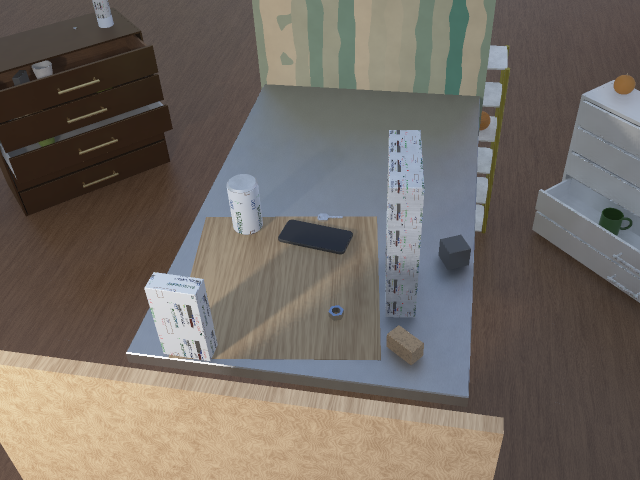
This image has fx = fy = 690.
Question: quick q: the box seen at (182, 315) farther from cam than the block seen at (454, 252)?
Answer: no

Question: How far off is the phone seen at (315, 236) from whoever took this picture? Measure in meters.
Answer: 1.48 m

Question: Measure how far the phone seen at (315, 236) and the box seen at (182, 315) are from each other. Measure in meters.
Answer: 0.40 m

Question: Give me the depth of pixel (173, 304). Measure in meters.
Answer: 1.16 m

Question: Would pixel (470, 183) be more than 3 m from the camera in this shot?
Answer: no

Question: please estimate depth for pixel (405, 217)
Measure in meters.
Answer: 1.14 m

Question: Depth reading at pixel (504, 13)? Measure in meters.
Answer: 4.24 m

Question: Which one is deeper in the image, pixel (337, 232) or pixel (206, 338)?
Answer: pixel (337, 232)

